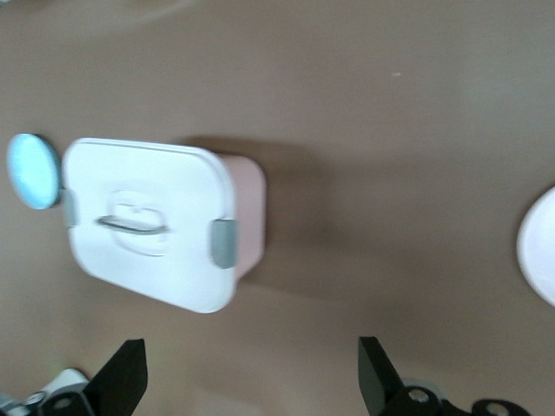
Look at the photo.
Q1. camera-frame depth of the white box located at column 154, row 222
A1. 52.2 cm

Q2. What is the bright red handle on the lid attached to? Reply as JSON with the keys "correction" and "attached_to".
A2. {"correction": "The handle is grey, not bright red.", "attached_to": "the lid of a box"}

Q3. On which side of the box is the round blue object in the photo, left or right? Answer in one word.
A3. Left

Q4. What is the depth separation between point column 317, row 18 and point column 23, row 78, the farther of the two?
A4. 33.8 cm

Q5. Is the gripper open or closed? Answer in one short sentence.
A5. The gripper is open.

